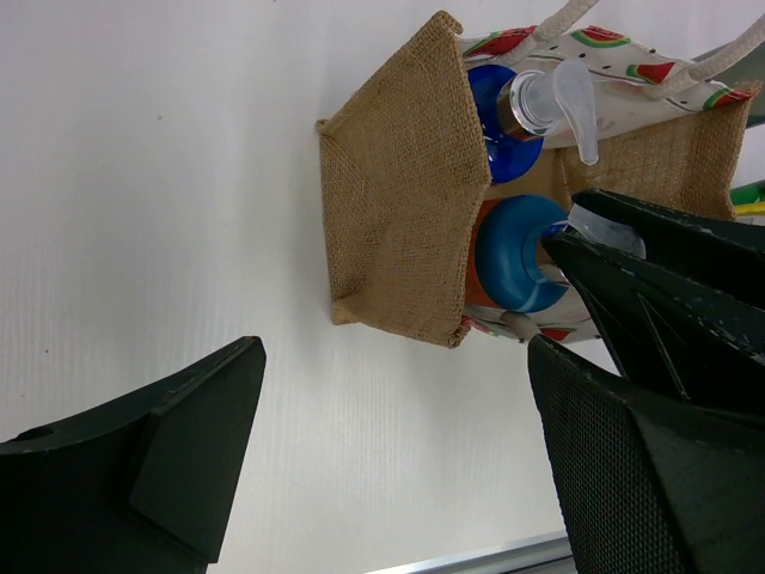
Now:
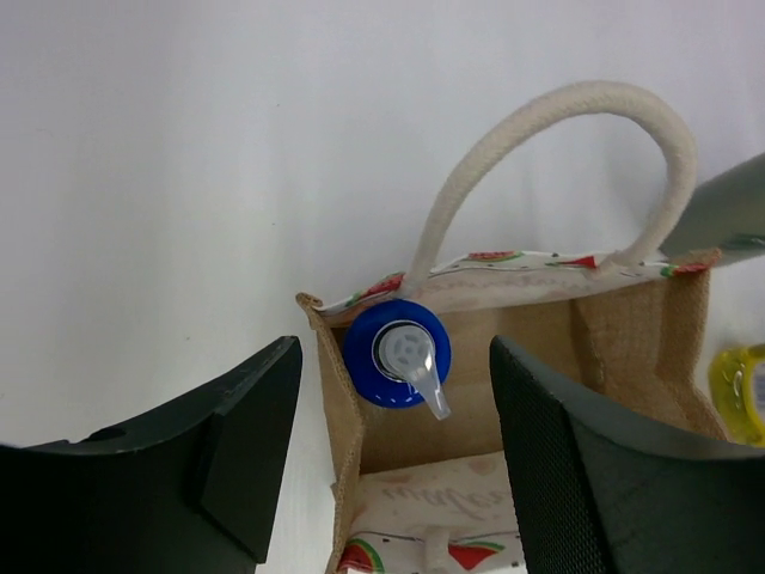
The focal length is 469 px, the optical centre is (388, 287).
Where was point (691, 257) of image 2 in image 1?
[739, 87]
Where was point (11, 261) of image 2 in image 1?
out of view
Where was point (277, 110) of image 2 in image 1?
out of view
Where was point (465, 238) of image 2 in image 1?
hidden
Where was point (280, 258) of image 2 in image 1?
[279, 45]
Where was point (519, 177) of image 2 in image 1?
[523, 25]
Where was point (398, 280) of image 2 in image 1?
[527, 32]
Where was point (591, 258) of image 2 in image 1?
[669, 67]
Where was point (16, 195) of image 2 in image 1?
out of view
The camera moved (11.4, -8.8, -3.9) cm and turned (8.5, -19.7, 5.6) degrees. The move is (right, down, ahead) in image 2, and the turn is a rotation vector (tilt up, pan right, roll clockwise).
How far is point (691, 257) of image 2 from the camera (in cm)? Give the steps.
Same point in image 1: (739, 87)
Lens distortion: small
Corrected for the turn = (739, 87) rotated by (-8.5, 19.7, -5.6) degrees = (1019, 49)
Disparity in x = 1019 − 691 = 328 px
Pixels from centre = 1019 − 388 = 631 px
Depth = (focal length × move right − pixels from centre × move ahead) ÷ disparity = (469 × 11.4 − 631 × (-3.9)) ÷ 328 = (5346.6 − (-2460.9)) ÷ 328 = 7807.5 ÷ 328 = 23.8 cm
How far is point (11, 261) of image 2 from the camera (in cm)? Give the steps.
Same point in image 1: out of view, so can't triangulate
Depth ≈ 36.1 cm
